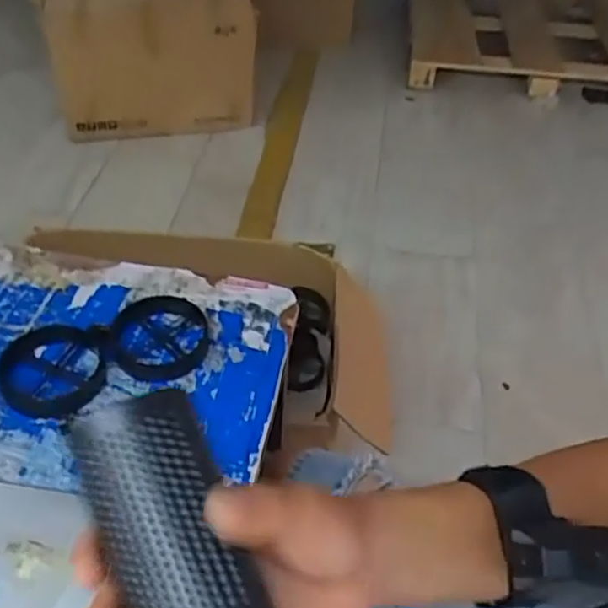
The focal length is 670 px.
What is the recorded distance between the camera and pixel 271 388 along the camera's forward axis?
66.7 cm

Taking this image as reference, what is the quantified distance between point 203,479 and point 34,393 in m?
0.448

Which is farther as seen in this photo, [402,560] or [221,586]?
[402,560]

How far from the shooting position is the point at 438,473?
145.2 centimetres

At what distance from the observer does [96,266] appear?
2.562 ft

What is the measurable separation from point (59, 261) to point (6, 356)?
5.95 inches

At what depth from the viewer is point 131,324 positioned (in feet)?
2.341

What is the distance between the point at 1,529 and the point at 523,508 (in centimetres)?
29.6

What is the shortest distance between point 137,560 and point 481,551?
0.186 metres

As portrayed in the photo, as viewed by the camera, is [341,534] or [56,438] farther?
[56,438]

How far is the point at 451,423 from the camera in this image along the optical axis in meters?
1.517

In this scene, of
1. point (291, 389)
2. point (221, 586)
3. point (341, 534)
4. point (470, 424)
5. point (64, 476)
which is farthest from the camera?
point (470, 424)

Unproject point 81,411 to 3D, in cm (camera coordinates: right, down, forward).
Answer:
(-21.4, 10.4, 63.7)

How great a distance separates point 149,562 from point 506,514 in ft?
0.646

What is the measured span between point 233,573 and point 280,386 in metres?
0.439

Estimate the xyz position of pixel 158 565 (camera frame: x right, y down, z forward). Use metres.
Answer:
(-0.052, 0.093, 0.237)

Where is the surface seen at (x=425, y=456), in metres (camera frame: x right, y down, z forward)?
(0.260, 0.327, 1.442)

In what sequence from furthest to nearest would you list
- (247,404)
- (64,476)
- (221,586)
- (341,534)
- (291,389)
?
(291,389) > (247,404) > (64,476) > (341,534) > (221,586)

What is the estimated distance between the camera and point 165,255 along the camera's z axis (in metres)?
1.379

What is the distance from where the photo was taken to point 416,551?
0.327m

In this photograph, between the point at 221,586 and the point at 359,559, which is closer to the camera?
the point at 221,586

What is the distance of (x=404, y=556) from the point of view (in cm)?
32.3

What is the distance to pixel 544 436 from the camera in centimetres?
161.3
